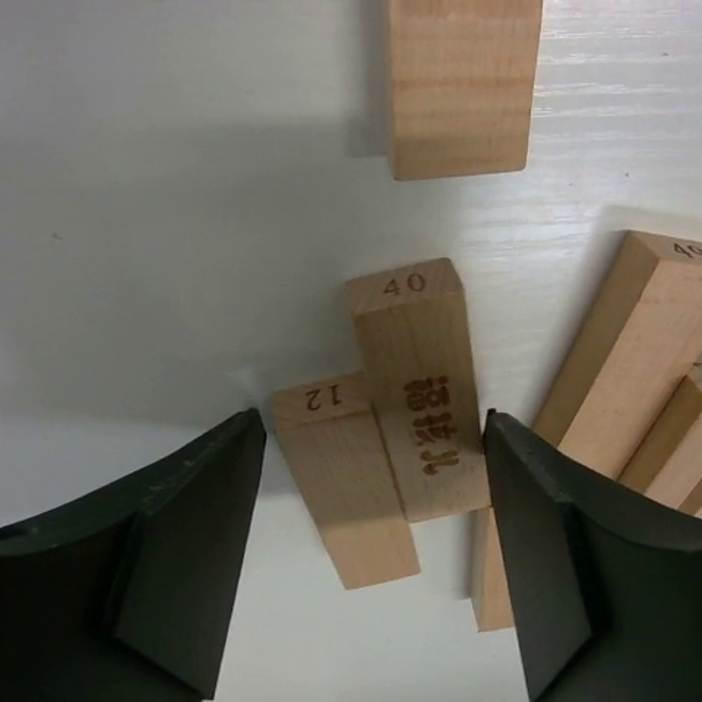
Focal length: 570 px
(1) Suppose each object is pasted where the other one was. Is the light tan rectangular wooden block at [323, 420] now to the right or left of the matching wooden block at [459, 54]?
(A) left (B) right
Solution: B
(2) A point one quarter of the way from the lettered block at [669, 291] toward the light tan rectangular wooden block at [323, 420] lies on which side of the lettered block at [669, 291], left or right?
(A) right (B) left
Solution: B
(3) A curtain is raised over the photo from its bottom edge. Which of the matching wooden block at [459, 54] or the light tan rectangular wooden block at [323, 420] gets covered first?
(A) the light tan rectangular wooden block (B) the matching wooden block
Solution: A
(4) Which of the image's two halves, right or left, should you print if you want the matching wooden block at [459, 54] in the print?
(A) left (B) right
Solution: B
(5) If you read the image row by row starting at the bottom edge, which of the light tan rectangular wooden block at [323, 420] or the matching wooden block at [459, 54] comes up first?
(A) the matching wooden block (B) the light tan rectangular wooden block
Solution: B
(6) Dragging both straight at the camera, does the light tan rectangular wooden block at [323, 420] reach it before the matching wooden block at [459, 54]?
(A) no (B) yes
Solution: A
